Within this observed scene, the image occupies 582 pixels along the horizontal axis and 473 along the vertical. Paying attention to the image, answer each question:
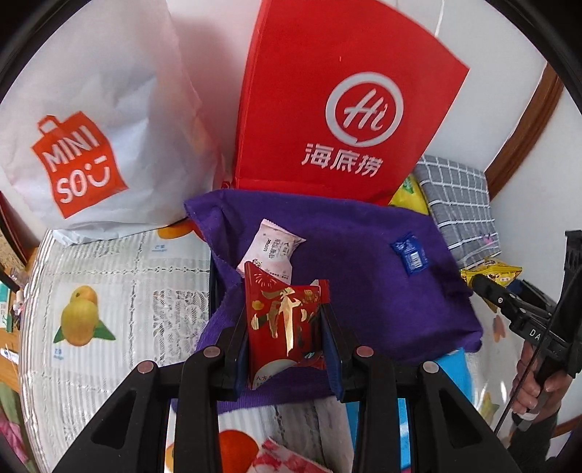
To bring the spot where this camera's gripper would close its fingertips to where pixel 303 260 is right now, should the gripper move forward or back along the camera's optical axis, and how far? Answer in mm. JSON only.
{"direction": "forward", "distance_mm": 112}

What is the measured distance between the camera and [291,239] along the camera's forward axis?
23.2 cm

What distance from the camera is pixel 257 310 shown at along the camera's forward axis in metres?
0.089

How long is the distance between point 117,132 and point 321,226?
239mm

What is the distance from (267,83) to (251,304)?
0.549ft

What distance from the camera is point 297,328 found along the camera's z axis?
9.7 centimetres

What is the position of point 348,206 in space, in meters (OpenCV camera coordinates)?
(0.078, -0.059, 0.273)

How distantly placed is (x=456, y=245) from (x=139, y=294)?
434 mm

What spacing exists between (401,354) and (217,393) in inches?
8.53

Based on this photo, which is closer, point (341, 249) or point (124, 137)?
point (124, 137)

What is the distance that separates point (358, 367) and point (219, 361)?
0.049 meters

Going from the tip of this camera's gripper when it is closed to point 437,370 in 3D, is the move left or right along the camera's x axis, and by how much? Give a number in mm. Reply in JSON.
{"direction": "right", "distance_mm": 52}

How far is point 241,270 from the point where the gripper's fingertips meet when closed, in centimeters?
9.1

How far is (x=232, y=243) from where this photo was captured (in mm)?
218

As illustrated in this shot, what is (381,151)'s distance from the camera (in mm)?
218

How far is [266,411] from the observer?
15.1 cm

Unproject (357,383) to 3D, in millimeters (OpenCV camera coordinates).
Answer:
(23, 43, 62)

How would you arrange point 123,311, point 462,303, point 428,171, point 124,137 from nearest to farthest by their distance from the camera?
point 124,137 < point 123,311 < point 462,303 < point 428,171

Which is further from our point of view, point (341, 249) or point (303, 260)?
point (341, 249)

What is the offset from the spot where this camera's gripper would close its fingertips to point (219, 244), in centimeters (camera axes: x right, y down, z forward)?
(-6.1, -4.2, 6.5)

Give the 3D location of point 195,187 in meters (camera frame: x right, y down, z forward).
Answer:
(-0.094, -0.067, 0.209)

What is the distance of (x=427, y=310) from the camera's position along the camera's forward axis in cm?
24.5

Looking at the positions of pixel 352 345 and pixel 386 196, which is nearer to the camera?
pixel 352 345

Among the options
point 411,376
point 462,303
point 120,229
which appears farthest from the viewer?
point 462,303

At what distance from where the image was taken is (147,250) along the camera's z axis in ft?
0.677

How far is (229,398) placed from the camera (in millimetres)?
62

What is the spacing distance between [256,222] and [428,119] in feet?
0.774
